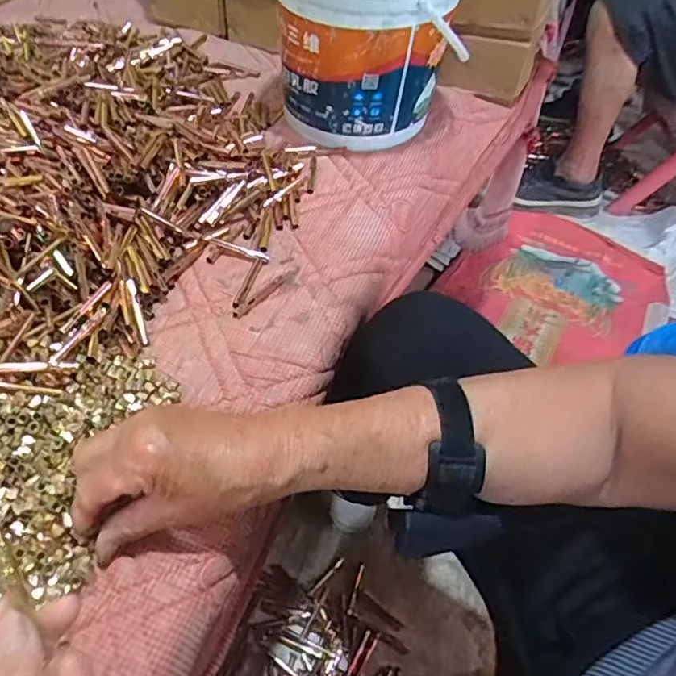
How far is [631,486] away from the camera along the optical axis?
384mm

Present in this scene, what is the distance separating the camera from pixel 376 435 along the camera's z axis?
361 millimetres

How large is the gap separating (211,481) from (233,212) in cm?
31.2

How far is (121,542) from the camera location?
1.103 ft

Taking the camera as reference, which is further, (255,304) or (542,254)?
(542,254)

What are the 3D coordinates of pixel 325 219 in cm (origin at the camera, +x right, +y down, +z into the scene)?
(-1.4, -12.1, 56.1)

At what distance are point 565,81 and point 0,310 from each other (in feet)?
5.704

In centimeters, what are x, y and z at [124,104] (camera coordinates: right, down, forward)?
(-24.5, -26.8, 60.1)

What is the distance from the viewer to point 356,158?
635 mm

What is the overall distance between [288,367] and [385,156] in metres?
0.310

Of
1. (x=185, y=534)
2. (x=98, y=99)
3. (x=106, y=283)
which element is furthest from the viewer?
(x=98, y=99)

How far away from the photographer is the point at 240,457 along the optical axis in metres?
0.335

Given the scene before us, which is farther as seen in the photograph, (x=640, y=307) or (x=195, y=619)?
(x=640, y=307)

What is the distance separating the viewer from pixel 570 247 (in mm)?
1337

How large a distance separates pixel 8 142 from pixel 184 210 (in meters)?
0.184

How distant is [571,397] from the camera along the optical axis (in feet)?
1.254

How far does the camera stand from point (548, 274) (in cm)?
125.3

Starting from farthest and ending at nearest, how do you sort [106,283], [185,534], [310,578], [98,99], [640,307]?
[640,307] → [310,578] → [98,99] → [106,283] → [185,534]

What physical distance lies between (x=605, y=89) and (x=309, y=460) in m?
1.126

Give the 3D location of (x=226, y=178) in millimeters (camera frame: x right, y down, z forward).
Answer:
(-113, -160, 541)

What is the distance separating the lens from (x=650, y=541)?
0.430 m

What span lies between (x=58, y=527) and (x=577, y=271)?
1.179 m

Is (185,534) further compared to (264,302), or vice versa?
(264,302)
